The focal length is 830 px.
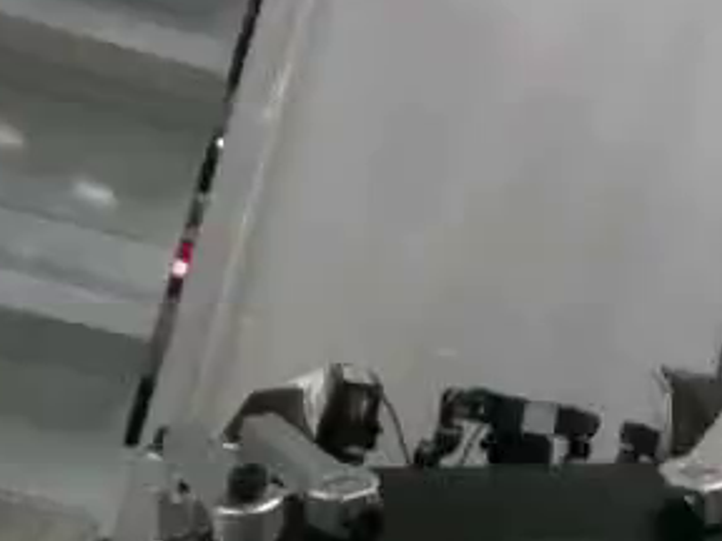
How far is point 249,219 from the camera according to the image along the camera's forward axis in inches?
62.77

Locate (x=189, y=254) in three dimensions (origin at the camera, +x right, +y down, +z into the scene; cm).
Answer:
(-18.3, -1.9, 93.9)

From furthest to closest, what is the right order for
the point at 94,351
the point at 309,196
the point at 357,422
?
1. the point at 309,196
2. the point at 94,351
3. the point at 357,422

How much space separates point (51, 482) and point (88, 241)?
38.1cm

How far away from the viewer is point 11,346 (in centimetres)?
139.4

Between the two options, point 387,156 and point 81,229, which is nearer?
point 81,229

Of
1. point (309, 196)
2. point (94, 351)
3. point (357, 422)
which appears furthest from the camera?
point (309, 196)

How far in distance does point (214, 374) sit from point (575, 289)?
72.7 cm

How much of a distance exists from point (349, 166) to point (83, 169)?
476 mm

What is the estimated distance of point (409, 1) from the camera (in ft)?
5.392

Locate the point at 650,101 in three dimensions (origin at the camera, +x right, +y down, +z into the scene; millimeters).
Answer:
(616, -359, 1688)

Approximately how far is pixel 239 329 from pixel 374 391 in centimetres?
52.8

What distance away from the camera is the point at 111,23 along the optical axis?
109.9cm

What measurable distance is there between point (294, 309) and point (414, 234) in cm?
27.3

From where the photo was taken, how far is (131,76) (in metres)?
1.296

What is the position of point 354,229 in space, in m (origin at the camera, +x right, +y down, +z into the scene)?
(-0.008, -0.082, 1.626)

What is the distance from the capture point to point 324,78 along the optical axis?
1622 millimetres

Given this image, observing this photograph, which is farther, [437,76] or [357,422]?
[437,76]

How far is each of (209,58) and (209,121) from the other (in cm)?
33.5

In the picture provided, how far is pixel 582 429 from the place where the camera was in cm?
128.1

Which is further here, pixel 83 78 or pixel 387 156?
pixel 387 156

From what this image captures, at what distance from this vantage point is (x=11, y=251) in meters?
1.418

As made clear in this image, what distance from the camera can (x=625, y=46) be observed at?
5.519 feet
